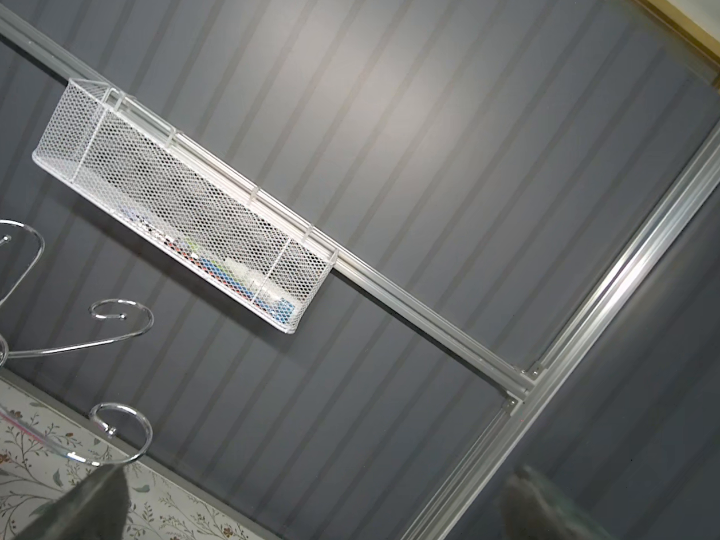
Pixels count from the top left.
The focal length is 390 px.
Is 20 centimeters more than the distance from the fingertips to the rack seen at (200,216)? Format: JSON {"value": false}
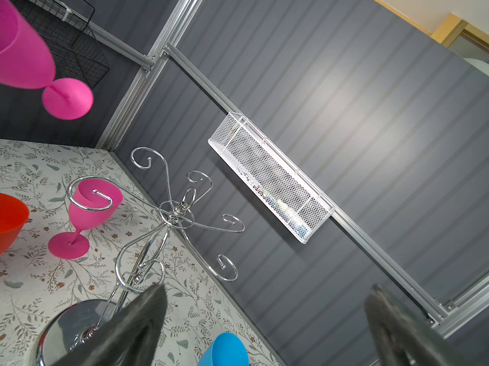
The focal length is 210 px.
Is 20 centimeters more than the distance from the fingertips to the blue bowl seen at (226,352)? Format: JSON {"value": false}
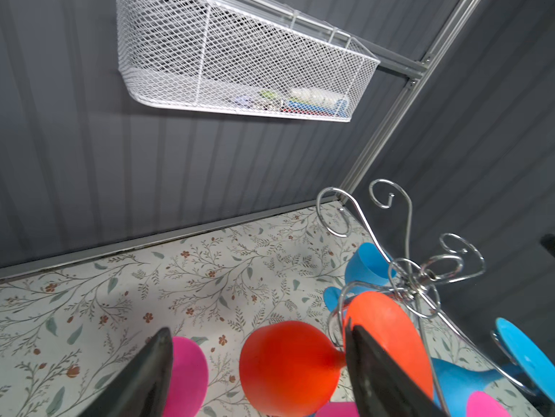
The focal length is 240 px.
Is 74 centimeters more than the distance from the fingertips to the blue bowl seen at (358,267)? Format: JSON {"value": true}
